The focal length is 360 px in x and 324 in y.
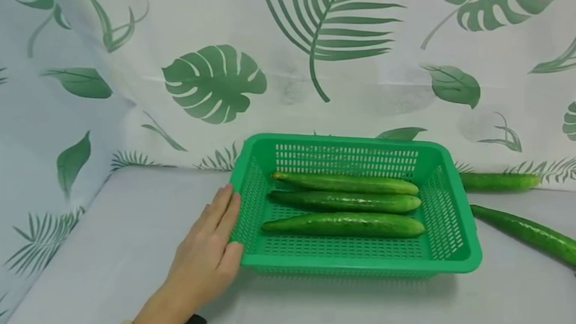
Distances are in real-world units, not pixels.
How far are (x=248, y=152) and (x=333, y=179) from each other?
0.498ft

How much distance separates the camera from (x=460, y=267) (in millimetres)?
439

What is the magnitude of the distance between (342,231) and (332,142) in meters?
0.166

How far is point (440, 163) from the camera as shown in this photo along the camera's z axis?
572 millimetres

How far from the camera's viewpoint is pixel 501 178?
0.622m

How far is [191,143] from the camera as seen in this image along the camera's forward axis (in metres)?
0.631

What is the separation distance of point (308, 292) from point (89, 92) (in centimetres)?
43.7

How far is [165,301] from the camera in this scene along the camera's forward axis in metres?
0.423

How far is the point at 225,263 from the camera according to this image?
1.438ft

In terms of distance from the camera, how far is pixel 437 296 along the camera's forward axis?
50.2 cm

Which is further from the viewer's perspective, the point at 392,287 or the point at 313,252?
the point at 313,252

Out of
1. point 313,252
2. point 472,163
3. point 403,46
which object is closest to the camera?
point 403,46

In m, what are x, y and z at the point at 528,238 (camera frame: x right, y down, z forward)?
(0.390, 0.140, 0.537)

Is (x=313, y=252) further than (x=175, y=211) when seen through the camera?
No

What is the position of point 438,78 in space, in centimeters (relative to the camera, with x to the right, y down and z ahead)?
(21.1, -13.1, 48.2)

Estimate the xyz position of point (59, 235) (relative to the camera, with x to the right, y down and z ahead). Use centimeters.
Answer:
(-33.8, 12.2, 60.3)

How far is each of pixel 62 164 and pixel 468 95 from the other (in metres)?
0.608

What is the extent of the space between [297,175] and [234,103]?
0.173m

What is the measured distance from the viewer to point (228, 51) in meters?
0.513

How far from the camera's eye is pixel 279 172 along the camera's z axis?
2.116 feet

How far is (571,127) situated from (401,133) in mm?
260

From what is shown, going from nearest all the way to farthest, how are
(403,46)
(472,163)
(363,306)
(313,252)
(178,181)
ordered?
(403,46) → (363,306) → (313,252) → (472,163) → (178,181)

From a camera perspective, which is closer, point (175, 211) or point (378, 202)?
point (378, 202)
